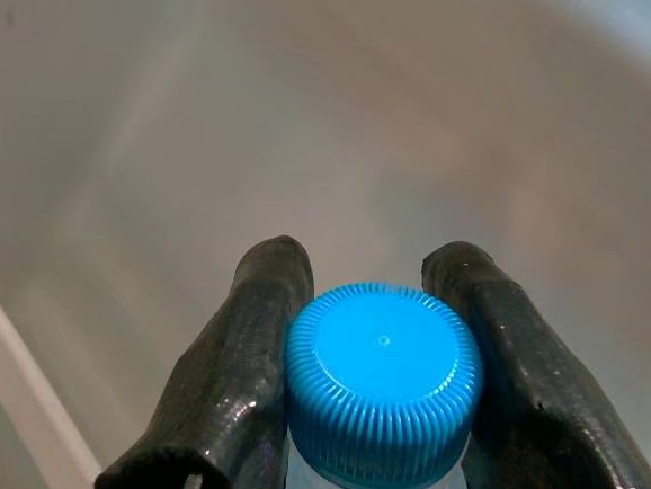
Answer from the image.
Between point x=346, y=399 and point x=299, y=286, the one that lies farther from the camera is point x=299, y=286.
Looking through the camera, point x=277, y=385 is about 61 millimeters away.
From the viewpoint of this photo, point x=369, y=361 is 66 millimeters away.
Going straight from point x=366, y=353 to point x=299, y=286 covers 21 millimeters.
From the viewpoint of this photo, point x=507, y=283 is 75 millimeters away.
The z-distance from the camera to point x=366, y=353 is 67 millimeters.
From where the picture was taken, point x=457, y=267 is about 85 millimeters away.
distance from point x=507, y=283 to point x=277, y=385 is roughly 41 millimeters
